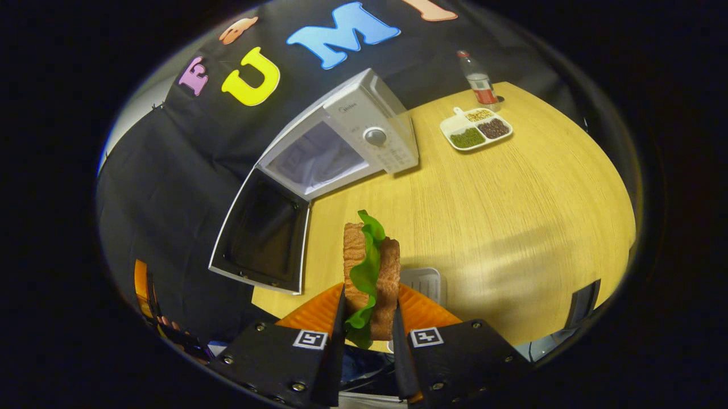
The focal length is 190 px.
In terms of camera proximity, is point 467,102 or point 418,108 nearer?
point 467,102

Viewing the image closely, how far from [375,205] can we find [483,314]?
0.327 metres

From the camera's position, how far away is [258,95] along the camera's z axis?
1.748ft

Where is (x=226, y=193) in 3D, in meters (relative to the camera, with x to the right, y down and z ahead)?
(-0.880, -0.107, 0.906)

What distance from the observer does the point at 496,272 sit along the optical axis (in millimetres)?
192

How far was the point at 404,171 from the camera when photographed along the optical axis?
41.8 centimetres

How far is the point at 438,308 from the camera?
0.092 metres

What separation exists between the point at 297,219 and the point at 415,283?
395 millimetres

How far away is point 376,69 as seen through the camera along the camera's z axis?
464mm

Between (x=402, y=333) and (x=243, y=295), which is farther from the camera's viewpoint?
(x=243, y=295)

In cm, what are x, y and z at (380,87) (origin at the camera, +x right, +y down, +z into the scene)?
(3.4, -32.6, 34.6)

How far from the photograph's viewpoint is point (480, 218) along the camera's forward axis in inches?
9.83

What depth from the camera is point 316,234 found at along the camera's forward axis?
49.3 centimetres

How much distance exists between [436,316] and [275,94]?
85.9cm

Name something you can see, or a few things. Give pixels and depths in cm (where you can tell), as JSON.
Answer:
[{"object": "small white dish", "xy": [424, 282], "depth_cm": 24.6}, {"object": "bottle", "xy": [479, 85]}, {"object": "white microwave", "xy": [352, 145], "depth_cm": 37.3}, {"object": "sandwich", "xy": [369, 273], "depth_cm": 11.5}]

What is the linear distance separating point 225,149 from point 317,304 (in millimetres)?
1102

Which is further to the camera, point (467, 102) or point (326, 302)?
point (467, 102)

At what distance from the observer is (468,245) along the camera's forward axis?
242mm
